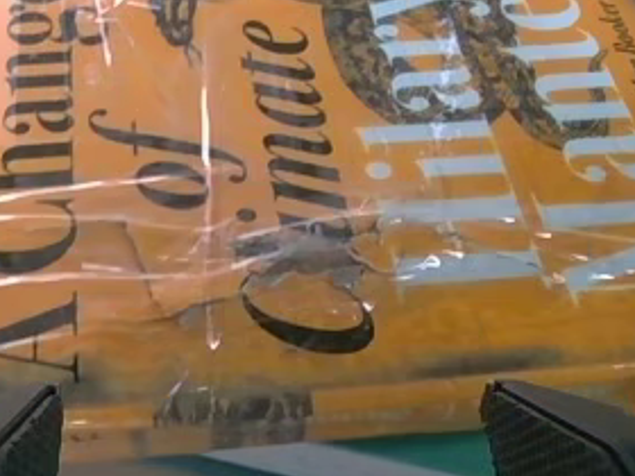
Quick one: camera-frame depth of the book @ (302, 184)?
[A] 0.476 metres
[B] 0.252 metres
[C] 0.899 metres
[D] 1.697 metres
[B]

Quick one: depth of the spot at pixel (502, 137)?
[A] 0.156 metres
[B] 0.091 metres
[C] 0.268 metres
[C]

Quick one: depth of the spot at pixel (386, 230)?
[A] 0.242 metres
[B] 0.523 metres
[A]

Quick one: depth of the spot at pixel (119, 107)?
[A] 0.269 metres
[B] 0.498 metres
[A]

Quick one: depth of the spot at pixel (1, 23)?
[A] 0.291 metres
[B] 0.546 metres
[A]

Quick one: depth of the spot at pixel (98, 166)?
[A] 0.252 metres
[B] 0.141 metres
[A]

